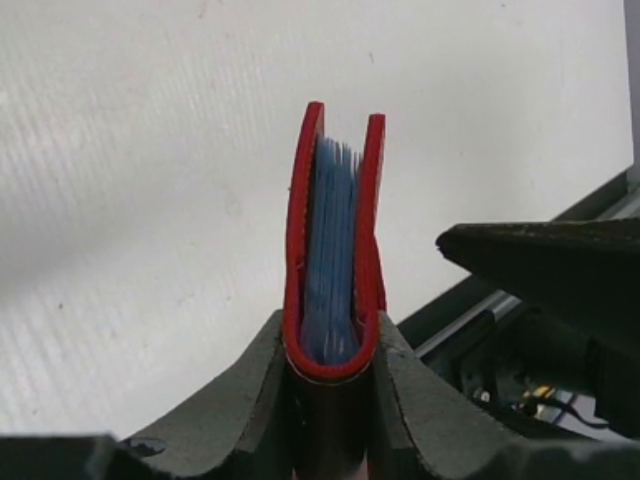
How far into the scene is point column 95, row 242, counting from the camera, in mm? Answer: 279 millimeters
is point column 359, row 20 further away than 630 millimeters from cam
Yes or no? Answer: no
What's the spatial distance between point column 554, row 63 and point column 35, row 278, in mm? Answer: 444 millimeters
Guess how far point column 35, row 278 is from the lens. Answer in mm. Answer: 263 millimeters
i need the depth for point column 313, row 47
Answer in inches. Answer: 14.0 inches
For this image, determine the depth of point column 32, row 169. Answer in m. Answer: 0.259 meters
